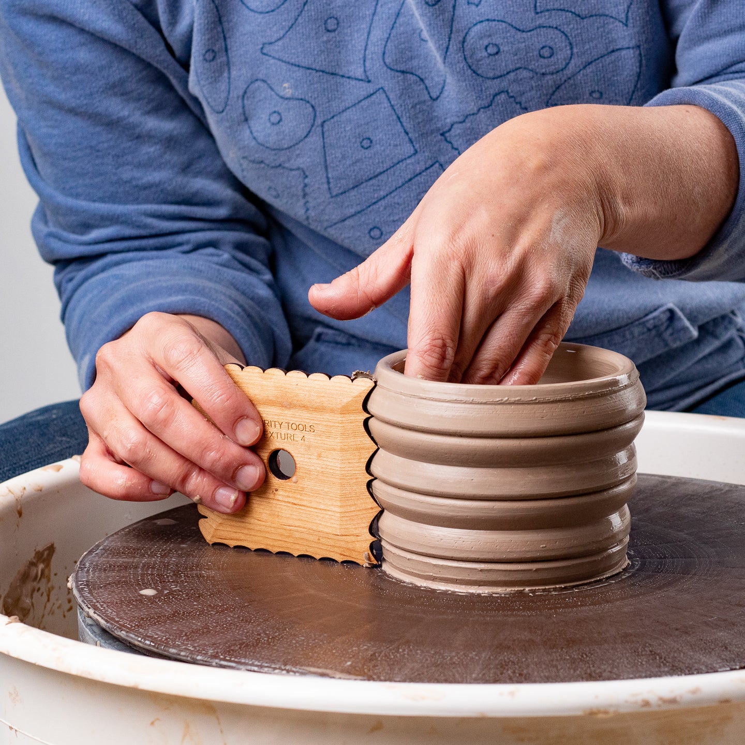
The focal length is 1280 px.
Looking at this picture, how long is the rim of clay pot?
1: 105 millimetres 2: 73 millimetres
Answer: 1
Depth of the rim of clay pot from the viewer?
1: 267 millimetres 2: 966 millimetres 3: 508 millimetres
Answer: 3
